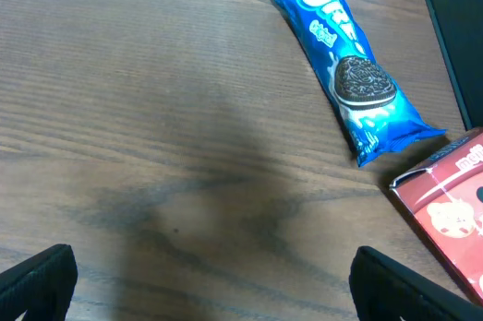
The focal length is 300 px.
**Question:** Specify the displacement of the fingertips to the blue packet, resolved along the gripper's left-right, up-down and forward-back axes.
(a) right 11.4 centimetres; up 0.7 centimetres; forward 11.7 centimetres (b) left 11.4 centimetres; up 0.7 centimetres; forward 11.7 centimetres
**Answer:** (a) right 11.4 centimetres; up 0.7 centimetres; forward 11.7 centimetres

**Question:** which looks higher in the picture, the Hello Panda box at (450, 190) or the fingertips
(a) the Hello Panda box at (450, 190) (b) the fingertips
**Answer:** (a) the Hello Panda box at (450, 190)

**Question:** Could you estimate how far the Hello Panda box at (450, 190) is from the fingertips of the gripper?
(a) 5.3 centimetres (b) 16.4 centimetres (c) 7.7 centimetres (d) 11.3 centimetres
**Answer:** (b) 16.4 centimetres

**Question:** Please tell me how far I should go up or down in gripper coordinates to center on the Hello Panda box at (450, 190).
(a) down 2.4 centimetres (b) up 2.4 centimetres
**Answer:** (a) down 2.4 centimetres

